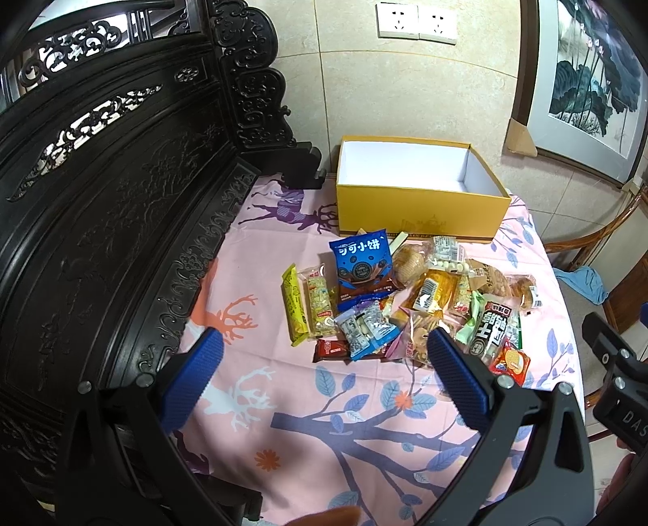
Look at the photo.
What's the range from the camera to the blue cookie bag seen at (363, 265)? approximately 364 mm
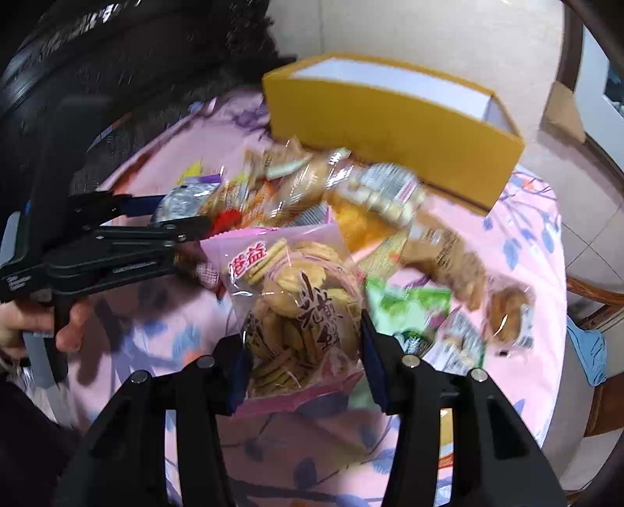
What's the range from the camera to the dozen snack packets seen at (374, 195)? approximately 216 mm
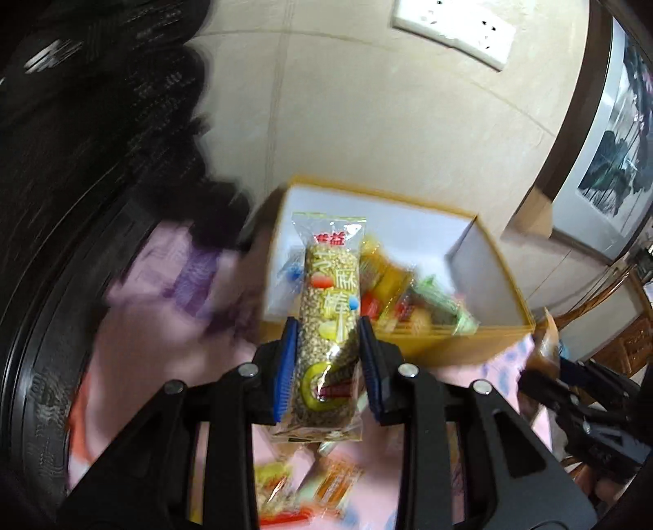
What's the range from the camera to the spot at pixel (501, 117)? approximately 269 mm
